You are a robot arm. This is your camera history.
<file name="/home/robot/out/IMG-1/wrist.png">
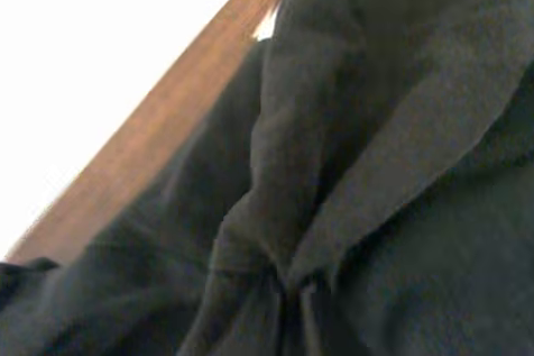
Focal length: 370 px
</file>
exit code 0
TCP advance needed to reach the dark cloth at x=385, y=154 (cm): 3
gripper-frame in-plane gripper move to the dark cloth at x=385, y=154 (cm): right 3, up 2
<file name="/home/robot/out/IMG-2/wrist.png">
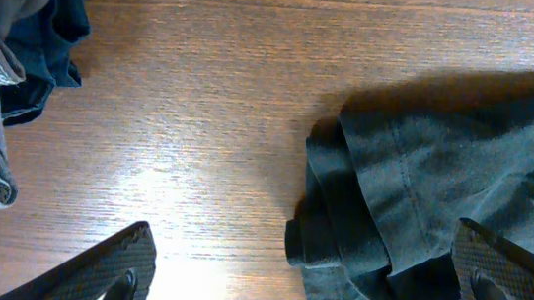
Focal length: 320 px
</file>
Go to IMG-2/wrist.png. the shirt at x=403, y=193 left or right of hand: right
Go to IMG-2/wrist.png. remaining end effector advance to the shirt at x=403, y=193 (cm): 5
